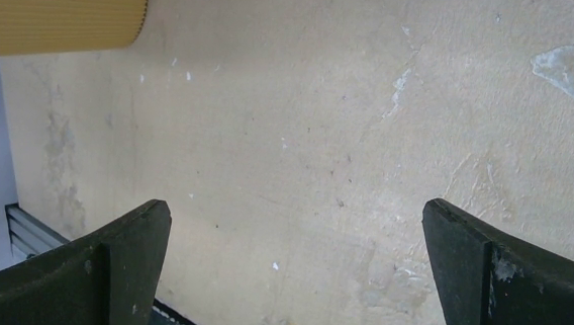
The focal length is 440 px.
**Question:** How far off is pixel (x=381, y=158) from whoever took this picture?
[A] 247 millimetres [B] 478 millimetres
**Answer:** [A]

**Question:** Tell me how far into the scene pixel (x=385, y=53) sits, measured from the camera.
[A] 156 millimetres [B] 234 millimetres [C] 350 millimetres
**Answer:** [B]

**Question:** Find the depth of pixel (x=419, y=152).
[A] 489 millimetres [B] 231 millimetres [C] 109 millimetres [D] 51 millimetres
**Answer:** [B]

**Question:** Distance of pixel (x=469, y=122) from the lens?
[A] 368 millimetres [B] 120 millimetres [C] 210 millimetres
**Answer:** [C]

**Question:** What's the depth of pixel (x=359, y=232) in this frame?
[A] 125 millimetres [B] 267 millimetres [C] 86 millimetres [D] 183 millimetres
**Answer:** [B]

**Question:** how far away is pixel (x=323, y=275) from pixel (x=259, y=288)
[A] 113 millimetres [B] 70 millimetres
**Answer:** [B]

**Question:** Tell me how far into the scene pixel (x=259, y=288) sits, measured from the camera.
[A] 341 millimetres [B] 78 millimetres [C] 163 millimetres [D] 37 millimetres
**Answer:** [A]

**Question:** what is distance of pixel (x=323, y=275) to the camera
[A] 184 millimetres [B] 115 millimetres [C] 293 millimetres
**Answer:** [C]

